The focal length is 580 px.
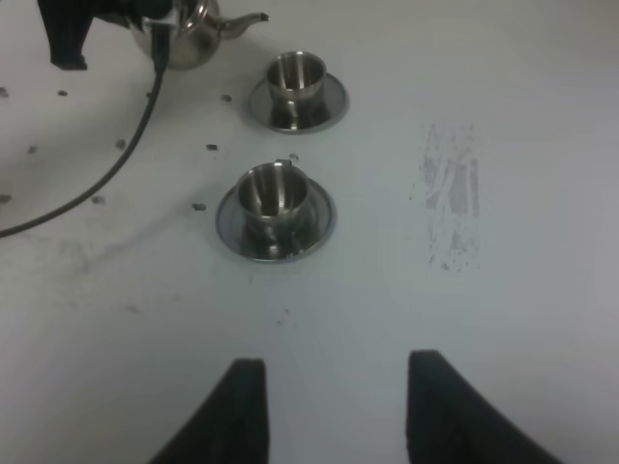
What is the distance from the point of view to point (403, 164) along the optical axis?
1.681 feet

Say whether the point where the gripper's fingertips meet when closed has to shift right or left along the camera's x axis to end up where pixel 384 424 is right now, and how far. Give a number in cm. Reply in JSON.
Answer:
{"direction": "right", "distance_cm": 4.3}

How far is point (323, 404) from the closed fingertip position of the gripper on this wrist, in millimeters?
268

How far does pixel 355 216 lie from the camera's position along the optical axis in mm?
478

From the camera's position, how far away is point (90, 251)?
18.53 inches

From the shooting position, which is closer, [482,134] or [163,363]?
[163,363]

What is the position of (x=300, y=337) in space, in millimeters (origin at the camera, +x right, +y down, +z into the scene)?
(-5, 72, 409)

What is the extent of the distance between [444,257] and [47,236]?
0.321 meters

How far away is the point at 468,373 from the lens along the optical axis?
38.5 centimetres

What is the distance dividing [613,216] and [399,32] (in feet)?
1.012

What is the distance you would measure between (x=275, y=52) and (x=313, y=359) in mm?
368

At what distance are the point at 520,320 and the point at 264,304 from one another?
7.13 inches

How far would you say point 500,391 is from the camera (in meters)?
0.376

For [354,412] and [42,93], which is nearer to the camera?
[354,412]

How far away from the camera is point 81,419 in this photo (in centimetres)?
9.7

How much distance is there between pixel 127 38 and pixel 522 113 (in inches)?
17.01

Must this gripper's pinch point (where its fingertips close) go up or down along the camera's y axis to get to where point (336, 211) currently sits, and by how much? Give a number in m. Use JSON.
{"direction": "up", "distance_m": 0.051}

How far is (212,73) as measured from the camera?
2.011 ft

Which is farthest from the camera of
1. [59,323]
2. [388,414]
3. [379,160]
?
[379,160]

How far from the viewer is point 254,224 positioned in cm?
43.9

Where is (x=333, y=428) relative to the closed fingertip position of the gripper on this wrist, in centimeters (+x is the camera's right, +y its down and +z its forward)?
(1.1, 9.0, 24.6)

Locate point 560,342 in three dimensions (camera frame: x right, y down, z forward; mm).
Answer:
(170, 72, 394)

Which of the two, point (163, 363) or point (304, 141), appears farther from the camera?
point (304, 141)

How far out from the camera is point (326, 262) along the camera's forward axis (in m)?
0.449

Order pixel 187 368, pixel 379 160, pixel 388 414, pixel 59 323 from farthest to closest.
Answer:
pixel 379 160, pixel 59 323, pixel 187 368, pixel 388 414

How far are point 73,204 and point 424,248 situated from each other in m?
0.298

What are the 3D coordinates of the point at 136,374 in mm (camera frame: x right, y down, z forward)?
(-116, 95, 399)
